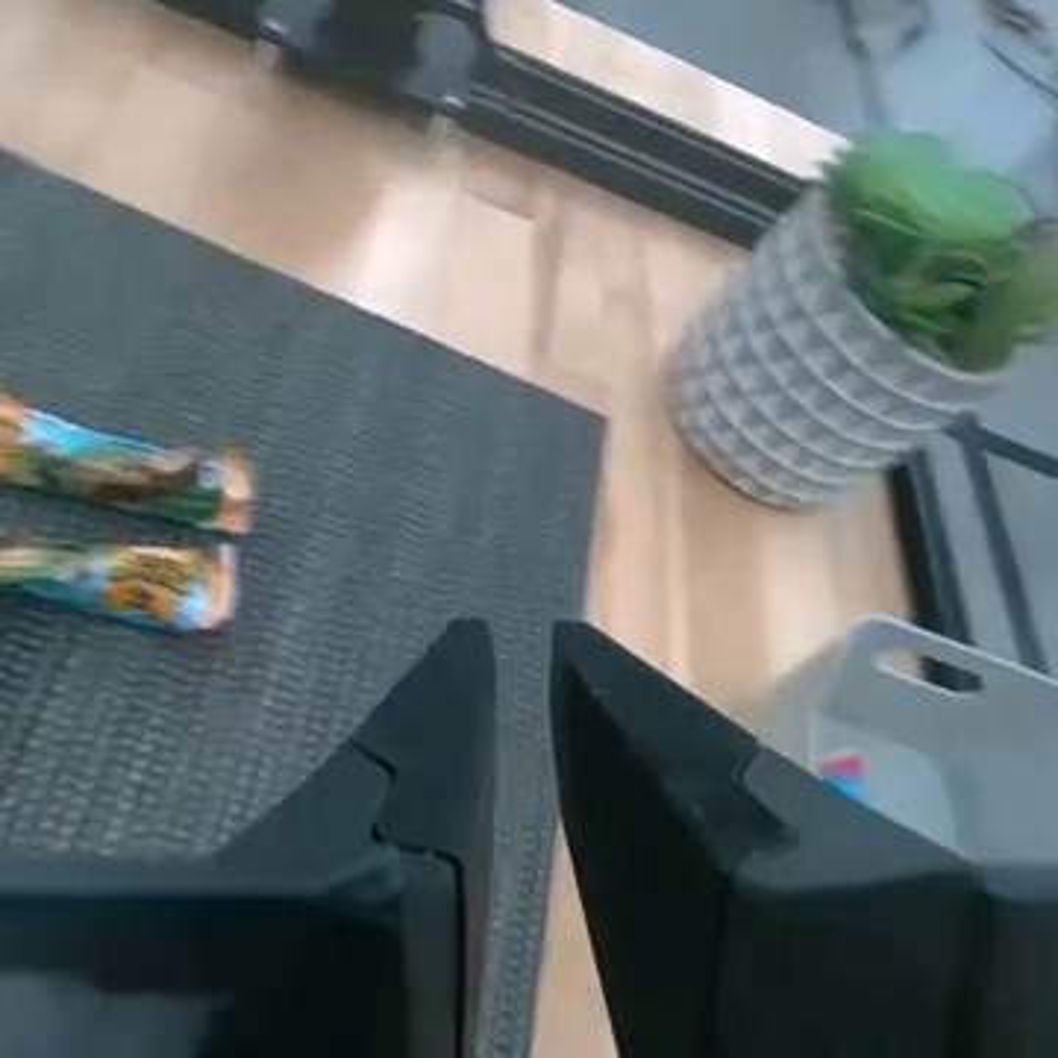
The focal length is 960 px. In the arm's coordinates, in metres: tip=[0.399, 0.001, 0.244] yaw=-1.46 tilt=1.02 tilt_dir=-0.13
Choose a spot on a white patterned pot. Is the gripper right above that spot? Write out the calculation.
White patterned pot: pixel (812, 398)
Where the gripper would land: (161, 1012)
Offset right in the picture: about 0.251 m
Offset up in the picture: about 0.264 m
Picture right, in the arm's axes = (cos(yaw), sin(yaw)) = (cos(-1.46), sin(-1.46)) = (0.111, -0.994)
Picture up, in the arm's axes = (-sin(yaw), cos(yaw)) = (0.994, 0.111)
Move = offset right * picture right + offset up * picture up = 0.251 * (0.111, -0.994) + 0.264 * (0.994, 0.111) = (0.290, -0.220) m
Goal = tip + move = (0.399, 0.001) + (0.290, -0.220) = (0.689, -0.219) m
Distance to move = sqrt(0.290^2 + (-0.220)^2) = 0.364 m
Lined up (within 0.02 m)? 0.364 >= 0.02, so no
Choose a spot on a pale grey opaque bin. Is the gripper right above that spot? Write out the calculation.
Pale grey opaque bin: pixel (988, 759)
Where the gripper would land: (161, 1012)
Offset right in the picture: about 0.355 m
Offset up in the picture: about 0.118 m
Picture right, in the arm's axes = (cos(yaw), sin(yaw)) = (cos(-1.46), sin(-1.46)) = (0.111, -0.994)
Picture up, in the arm's axes = (-sin(yaw), cos(yaw)) = (0.994, 0.111)
Move = offset right * picture right + offset up * picture up = 0.355 * (0.111, -0.994) + 0.118 * (0.994, 0.111) = (0.157, -0.340) m
Goal = tip + move = (0.399, 0.001) + (0.157, -0.340) = (0.556, -0.339) m
Distance to move = sqrt(0.157^2 + (-0.340)^2) = 0.374 m
Lined up (within 0.02 m)? 0.374 >= 0.02, so no
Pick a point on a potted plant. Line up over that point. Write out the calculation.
Potted plant: pixel (909, 277)
Where the gripper would land: (161, 1012)
Offset right in the picture: about 0.257 m
Offset up in the picture: about 0.283 m
Picture right, in the arm's axes = (cos(yaw), sin(yaw)) = (cos(-1.46), sin(-1.46)) = (0.111, -0.994)
Picture up, in the arm's axes = (-sin(yaw), cos(yaw)) = (0.994, 0.111)
Move = offset right * picture right + offset up * picture up = 0.257 * (0.111, -0.994) + 0.283 * (0.994, 0.111) = (0.310, -0.224) m
Goal = tip + move = (0.399, 0.001) + (0.310, -0.224) = (0.709, -0.223) m
Distance to move = sqrt(0.310^2 + (-0.224)^2) = 0.382 m
Lined up before the move (within 0.02 m)? 0.382 >= 0.02, so no
